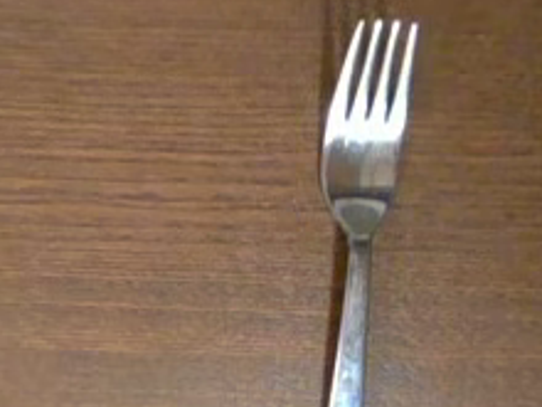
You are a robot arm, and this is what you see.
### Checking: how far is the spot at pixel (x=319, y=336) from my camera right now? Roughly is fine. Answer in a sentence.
The z-distance from the camera to the spot at pixel (x=319, y=336) is 27 cm.

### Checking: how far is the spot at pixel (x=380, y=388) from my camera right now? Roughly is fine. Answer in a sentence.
The z-distance from the camera to the spot at pixel (x=380, y=388) is 28 cm.

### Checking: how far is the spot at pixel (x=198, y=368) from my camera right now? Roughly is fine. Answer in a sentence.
The z-distance from the camera to the spot at pixel (x=198, y=368) is 27 cm.

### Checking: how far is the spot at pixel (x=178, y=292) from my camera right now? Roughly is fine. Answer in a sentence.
The z-distance from the camera to the spot at pixel (x=178, y=292) is 27 cm.

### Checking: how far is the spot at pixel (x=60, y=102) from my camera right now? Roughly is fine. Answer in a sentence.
The z-distance from the camera to the spot at pixel (x=60, y=102) is 26 cm.

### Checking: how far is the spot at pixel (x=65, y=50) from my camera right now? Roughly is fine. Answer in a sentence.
The z-distance from the camera to the spot at pixel (x=65, y=50) is 26 cm.

